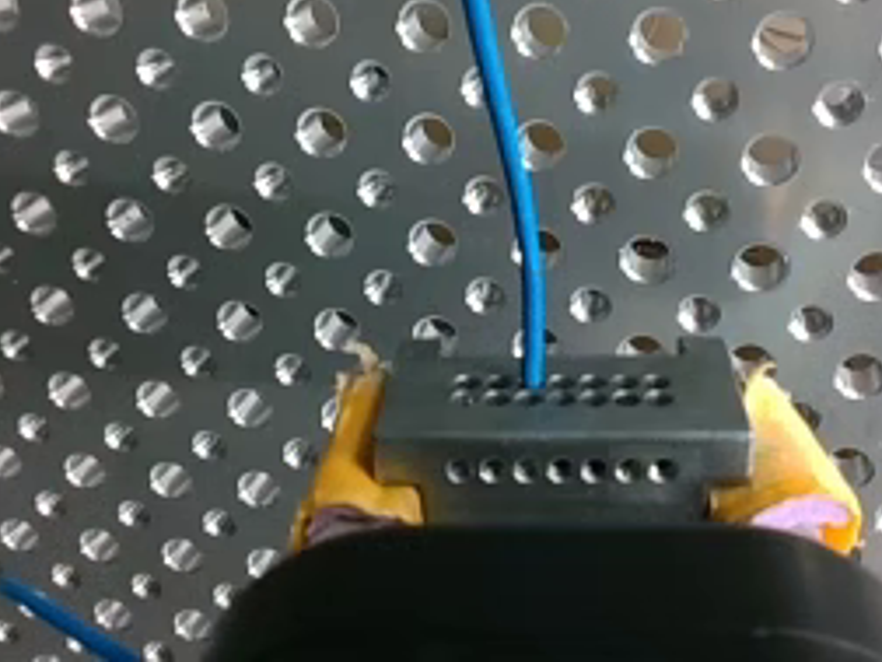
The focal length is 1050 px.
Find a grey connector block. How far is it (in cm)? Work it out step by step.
Location: (603, 450)
Opposite edges: (376, 430), (747, 430)
Apparent span = 747 - 376 = 371 px
True span ≈ 4.2 cm
Distance = focal length · true span / apparent span = 1050 · 4.2 / 371 = 11.9 cm
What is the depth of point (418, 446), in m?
0.120
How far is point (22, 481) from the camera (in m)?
0.237
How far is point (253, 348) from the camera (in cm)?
21.3
